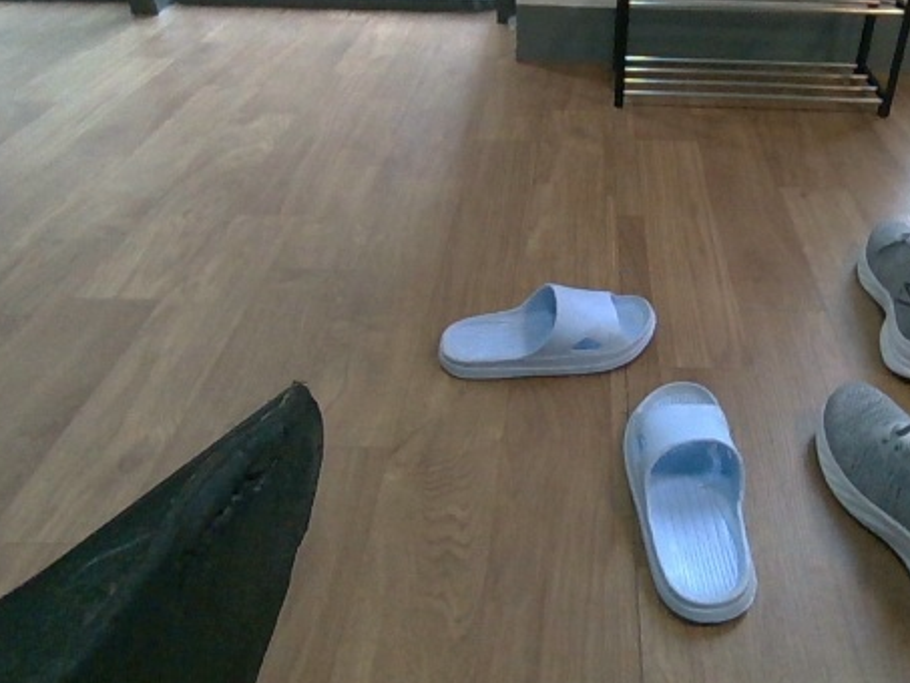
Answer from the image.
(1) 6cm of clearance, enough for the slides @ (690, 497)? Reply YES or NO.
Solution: NO
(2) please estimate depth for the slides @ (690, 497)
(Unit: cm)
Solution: 66.9cm
